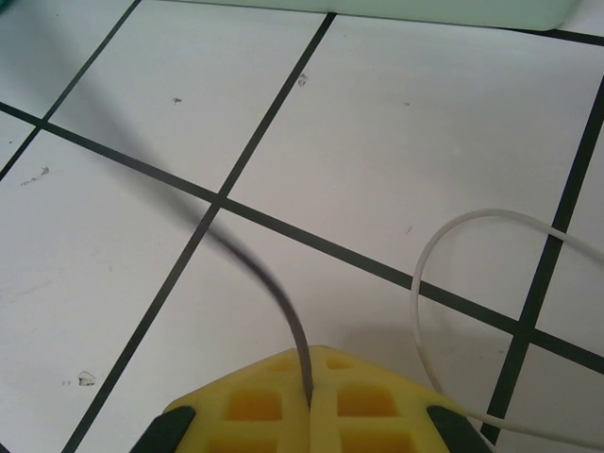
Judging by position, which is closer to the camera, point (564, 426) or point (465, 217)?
point (564, 426)

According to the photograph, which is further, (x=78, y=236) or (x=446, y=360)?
(x=78, y=236)

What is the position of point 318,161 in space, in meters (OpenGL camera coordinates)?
(0.006, 0.023, -0.127)

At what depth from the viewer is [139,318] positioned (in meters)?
0.120

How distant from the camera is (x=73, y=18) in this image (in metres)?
0.187

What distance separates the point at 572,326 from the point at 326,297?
6.4 centimetres

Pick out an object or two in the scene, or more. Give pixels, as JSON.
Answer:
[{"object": "dark cable", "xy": [266, 275]}]

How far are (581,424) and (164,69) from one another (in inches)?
7.24

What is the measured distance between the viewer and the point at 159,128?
5.81 inches

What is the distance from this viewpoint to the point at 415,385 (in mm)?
69

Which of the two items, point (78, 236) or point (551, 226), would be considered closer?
point (551, 226)

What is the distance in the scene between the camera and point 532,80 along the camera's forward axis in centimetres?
12.1

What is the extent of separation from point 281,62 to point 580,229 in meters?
0.116

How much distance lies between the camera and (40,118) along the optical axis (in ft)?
0.540

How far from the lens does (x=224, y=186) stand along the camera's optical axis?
0.131 metres

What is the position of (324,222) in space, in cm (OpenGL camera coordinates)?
(0.7, 0.3, -11.8)

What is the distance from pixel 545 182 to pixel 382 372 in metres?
0.077

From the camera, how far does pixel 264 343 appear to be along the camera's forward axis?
109mm
